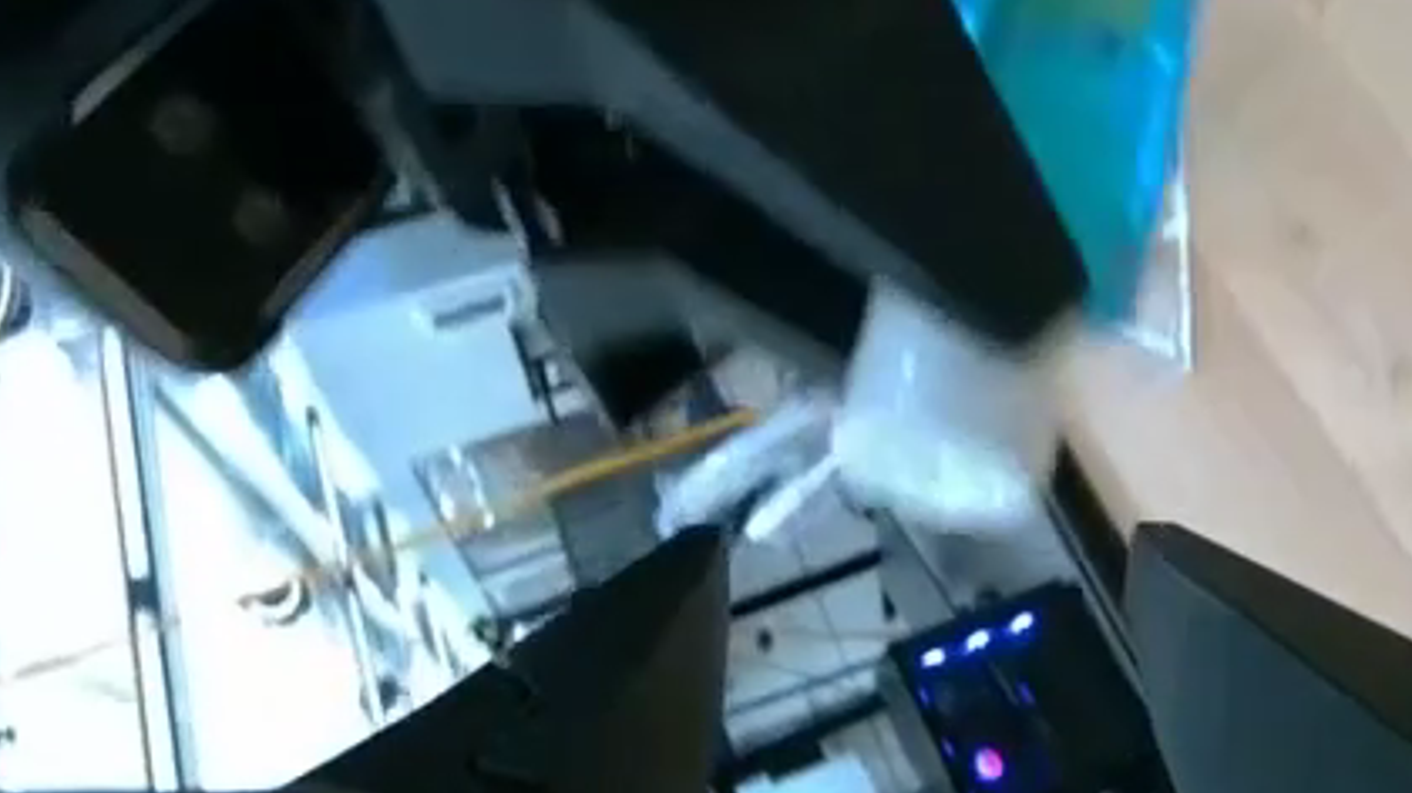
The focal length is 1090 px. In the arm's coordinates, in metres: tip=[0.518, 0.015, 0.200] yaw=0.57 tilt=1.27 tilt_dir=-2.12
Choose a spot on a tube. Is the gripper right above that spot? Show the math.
Tube: pixel (1087, 42)
Where the gripper would land: right of the image
Error right in the image ≈ -0.041 m
Error up in the image ≈ 0.030 m
Image right, in the arm's axes = (cos(yaw), sin(yaw)) = (cos(0.57), sin(0.57)) = (0.842, 0.540)
Image up, in the arm's axes = (-sin(yaw), cos(yaw)) = (-0.540, 0.842)
Move = error right × image right + error up × image up = -0.041 × (0.842, 0.540) + 0.030 × (-0.540, 0.842) = (-0.051, 0.003) m
Goal = tip + move = (0.518, 0.015) + (-0.051, 0.003) = (0.467, 0.018) m
Distance to move = √((-0.051)² + 0.003²) = 0.051 m
Lined up (within 0.02 m)? 0.051 ≥ 0.02, so no
